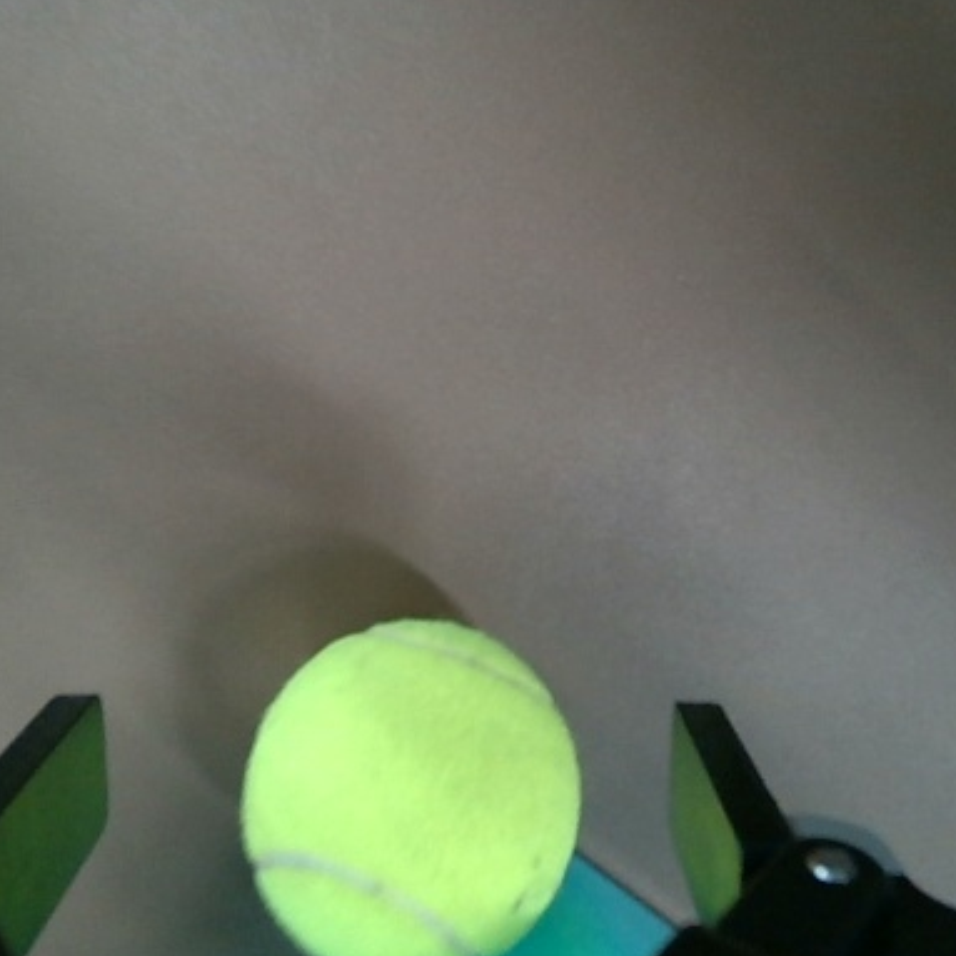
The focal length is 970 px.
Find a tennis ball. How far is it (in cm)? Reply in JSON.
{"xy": [413, 782], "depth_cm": 16.1}
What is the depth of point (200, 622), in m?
0.222
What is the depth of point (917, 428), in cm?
24.7
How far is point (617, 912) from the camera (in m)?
0.250
